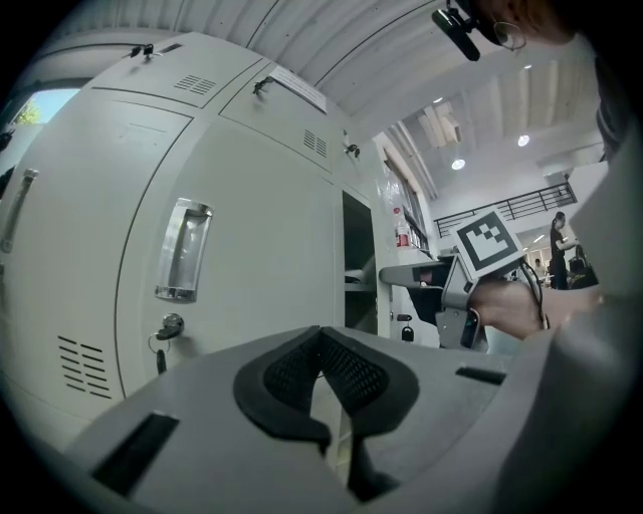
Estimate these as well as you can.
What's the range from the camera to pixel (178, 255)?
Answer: 12.9 centimeters or so.
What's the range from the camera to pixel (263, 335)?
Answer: 17.6 centimeters or so.
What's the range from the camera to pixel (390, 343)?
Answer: 7.7 centimeters or so.
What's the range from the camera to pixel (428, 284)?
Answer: 16.9 centimeters or so.
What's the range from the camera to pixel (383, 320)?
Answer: 23.1 centimeters or so.
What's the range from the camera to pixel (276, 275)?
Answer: 20.4 centimeters or so.
